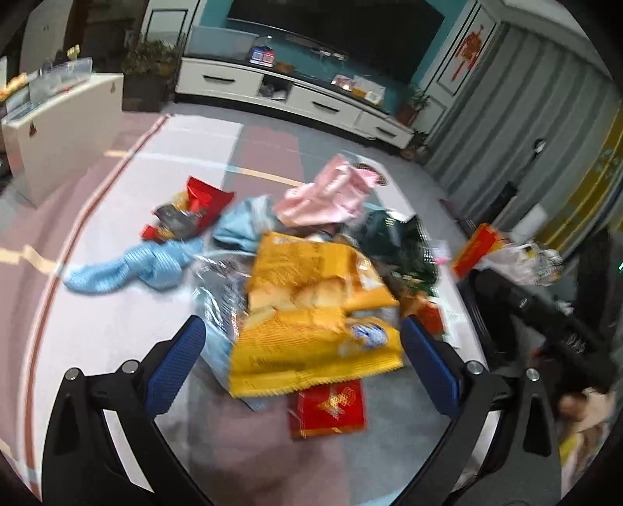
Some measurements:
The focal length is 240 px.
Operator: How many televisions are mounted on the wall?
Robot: There is one television on the wall.
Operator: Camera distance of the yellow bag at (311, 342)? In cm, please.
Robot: 11.2
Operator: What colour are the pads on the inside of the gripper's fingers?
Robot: Dark blue
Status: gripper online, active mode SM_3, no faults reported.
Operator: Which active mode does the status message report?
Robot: SM_3
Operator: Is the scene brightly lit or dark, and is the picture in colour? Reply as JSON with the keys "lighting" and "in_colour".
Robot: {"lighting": "bright", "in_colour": true}
